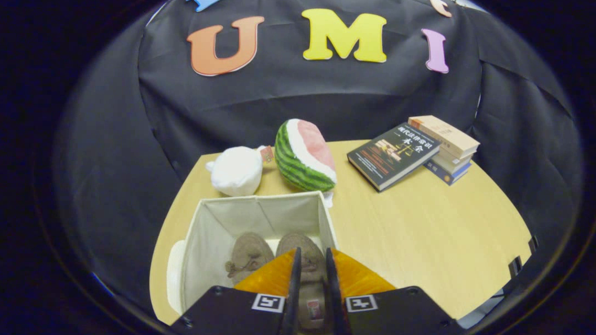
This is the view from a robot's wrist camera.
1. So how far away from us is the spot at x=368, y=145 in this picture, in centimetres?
52.7
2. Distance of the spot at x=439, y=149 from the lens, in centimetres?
41.2
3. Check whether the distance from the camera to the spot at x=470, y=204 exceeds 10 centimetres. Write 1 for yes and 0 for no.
1
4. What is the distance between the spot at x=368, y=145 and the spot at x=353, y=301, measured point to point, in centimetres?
53.3
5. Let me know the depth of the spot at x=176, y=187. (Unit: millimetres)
796
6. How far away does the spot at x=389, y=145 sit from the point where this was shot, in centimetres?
48.7
